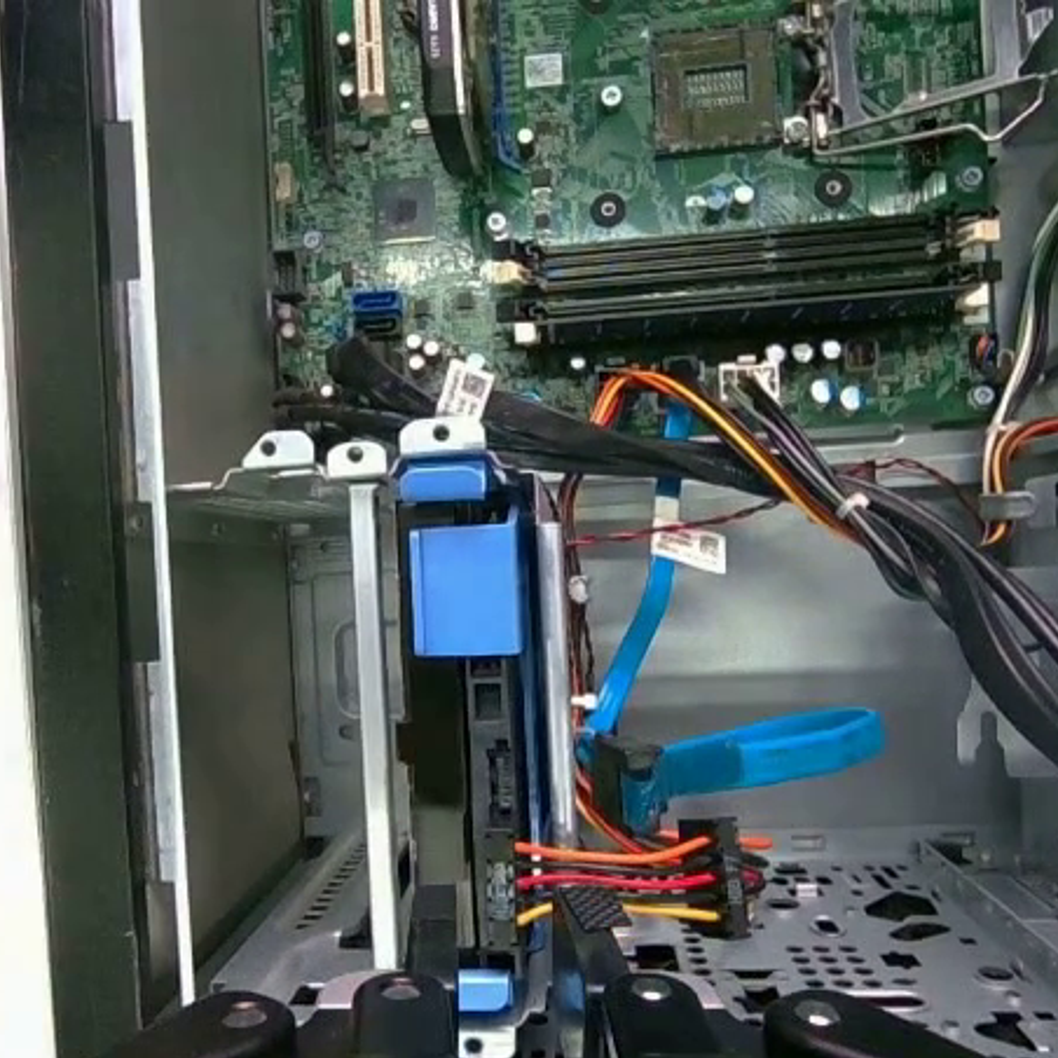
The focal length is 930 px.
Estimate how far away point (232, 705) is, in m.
0.275
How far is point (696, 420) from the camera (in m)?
0.279
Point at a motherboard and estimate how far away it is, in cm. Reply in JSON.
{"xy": [555, 193], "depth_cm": 32.2}
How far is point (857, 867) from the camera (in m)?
0.315
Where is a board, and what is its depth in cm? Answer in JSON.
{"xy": [565, 52], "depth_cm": 32.1}
